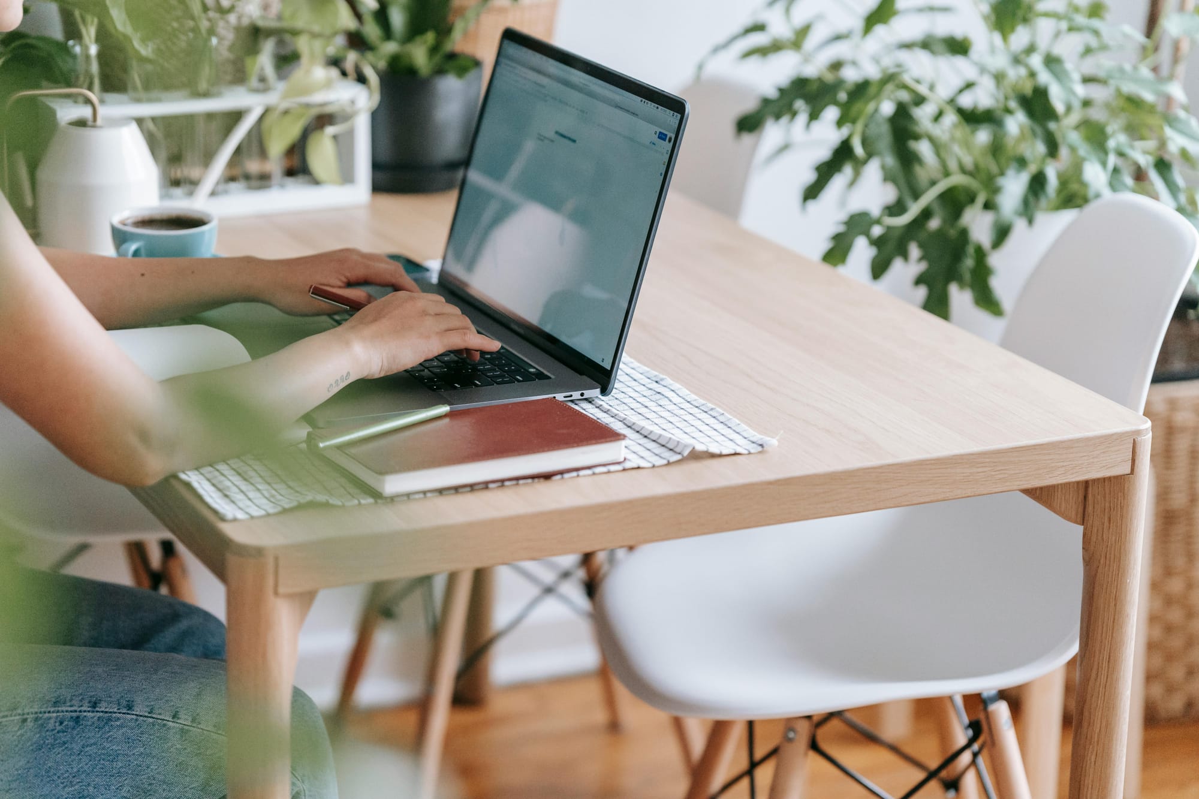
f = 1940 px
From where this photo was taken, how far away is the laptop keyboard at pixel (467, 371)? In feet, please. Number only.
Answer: 4.6
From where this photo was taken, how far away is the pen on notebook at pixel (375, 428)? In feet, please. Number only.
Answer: 4.1
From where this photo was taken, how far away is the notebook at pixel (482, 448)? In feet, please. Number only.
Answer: 4.1
